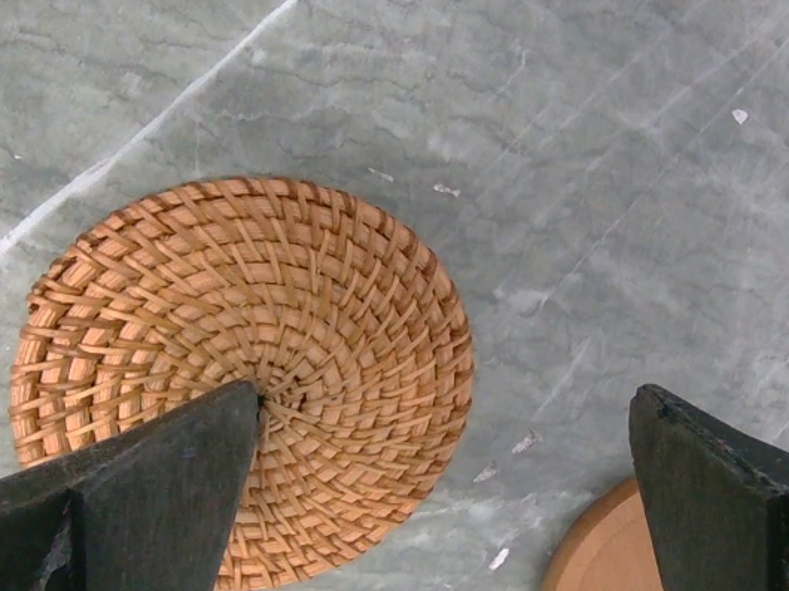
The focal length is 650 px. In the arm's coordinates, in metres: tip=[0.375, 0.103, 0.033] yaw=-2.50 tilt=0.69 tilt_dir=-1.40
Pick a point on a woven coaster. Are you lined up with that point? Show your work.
Woven coaster: pixel (246, 280)
Spot straight below the gripper: (419, 372)
Error right in the image ≈ -0.040 m
Error up in the image ≈ 0.027 m
Image right, in the arm's axes = (cos(yaw), sin(yaw)) = (cos(-2.50), sin(-2.50)) = (-0.801, -0.598)
Image up, in the arm's axes = (-sin(yaw), cos(yaw)) = (0.598, -0.801)
Move = error right * image right + error up * image up = -0.040 * (-0.801, -0.598) + 0.027 * (0.598, -0.801) = (0.048, 0.002) m
Goal = tip + move = (0.375, 0.103) + (0.048, 0.002) = (0.423, 0.105) m
Distance to move = sqrt(0.048^2 + 0.002^2) = 0.048 m
Lined up (within 0.02 m)? 0.048 >= 0.02, so no
